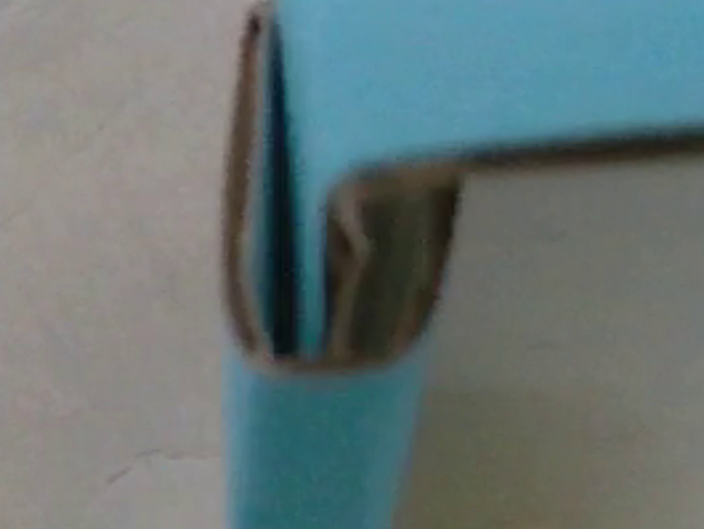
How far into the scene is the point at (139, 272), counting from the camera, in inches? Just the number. 5
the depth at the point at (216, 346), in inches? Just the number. 5
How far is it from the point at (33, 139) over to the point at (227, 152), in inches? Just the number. 1
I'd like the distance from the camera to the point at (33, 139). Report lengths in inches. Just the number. 5
